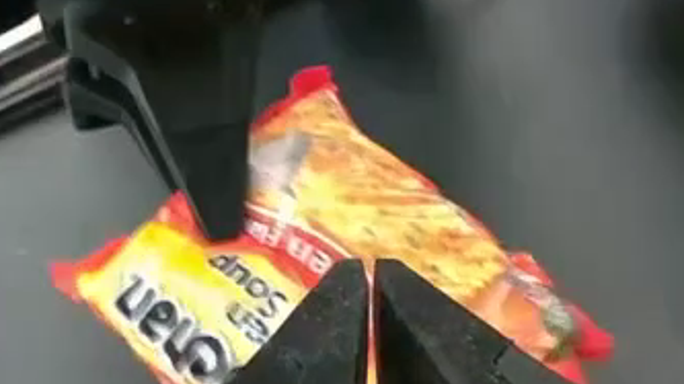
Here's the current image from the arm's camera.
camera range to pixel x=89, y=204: 42.0cm
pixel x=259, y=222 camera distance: 19.9cm
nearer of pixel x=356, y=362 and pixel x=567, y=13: pixel x=356, y=362
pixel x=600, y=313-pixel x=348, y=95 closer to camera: pixel x=600, y=313
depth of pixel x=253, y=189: 20.4cm
